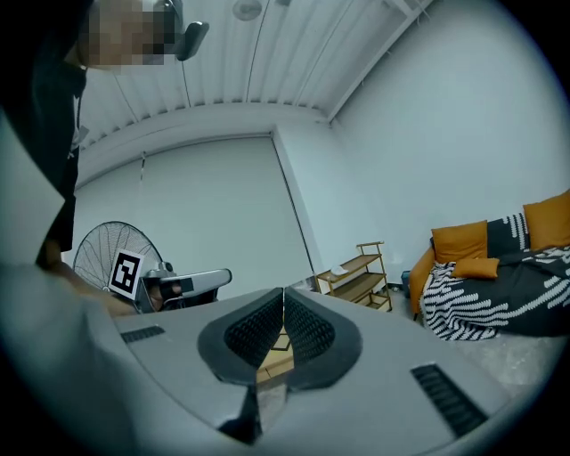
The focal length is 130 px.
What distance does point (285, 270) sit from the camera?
1341mm

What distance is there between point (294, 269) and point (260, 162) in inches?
50.27

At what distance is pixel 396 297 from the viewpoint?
1.21 meters

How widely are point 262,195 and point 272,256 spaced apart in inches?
26.10

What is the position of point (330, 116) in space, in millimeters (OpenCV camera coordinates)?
(657, -1604, 1604)

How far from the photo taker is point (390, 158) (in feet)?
3.94

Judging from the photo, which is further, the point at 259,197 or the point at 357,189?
the point at 357,189

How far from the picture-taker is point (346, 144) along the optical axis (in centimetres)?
168.0

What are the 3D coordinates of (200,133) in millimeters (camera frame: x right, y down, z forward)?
(-1003, -1081, 1237)

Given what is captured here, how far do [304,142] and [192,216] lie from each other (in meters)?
1.51

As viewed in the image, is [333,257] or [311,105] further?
[311,105]

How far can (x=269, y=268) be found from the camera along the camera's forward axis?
4.260 feet

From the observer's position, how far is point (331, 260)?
1.28m

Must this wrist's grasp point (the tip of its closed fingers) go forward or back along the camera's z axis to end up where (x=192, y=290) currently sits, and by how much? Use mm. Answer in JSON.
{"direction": "forward", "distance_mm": 50}

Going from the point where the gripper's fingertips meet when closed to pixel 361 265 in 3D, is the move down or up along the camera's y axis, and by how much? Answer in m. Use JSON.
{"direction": "down", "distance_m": 0.298}

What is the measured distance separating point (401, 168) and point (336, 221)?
3.116 ft

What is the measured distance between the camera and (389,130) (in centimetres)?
108.5

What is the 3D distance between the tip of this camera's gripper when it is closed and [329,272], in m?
1.23

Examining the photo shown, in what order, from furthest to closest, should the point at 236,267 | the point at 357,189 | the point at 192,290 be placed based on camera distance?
1. the point at 357,189
2. the point at 236,267
3. the point at 192,290

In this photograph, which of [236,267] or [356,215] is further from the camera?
[356,215]

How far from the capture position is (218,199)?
127.6cm

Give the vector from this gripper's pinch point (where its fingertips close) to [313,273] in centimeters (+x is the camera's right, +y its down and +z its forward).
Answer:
(31.2, 48.6, 130.7)

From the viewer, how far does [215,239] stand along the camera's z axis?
120.2 cm

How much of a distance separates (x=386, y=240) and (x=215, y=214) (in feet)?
6.64

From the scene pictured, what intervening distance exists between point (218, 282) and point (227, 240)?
1149mm

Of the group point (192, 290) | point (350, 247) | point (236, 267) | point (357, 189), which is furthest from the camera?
point (357, 189)

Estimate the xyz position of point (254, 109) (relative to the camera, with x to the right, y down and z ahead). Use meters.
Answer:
(-0.377, -1.360, 1.277)
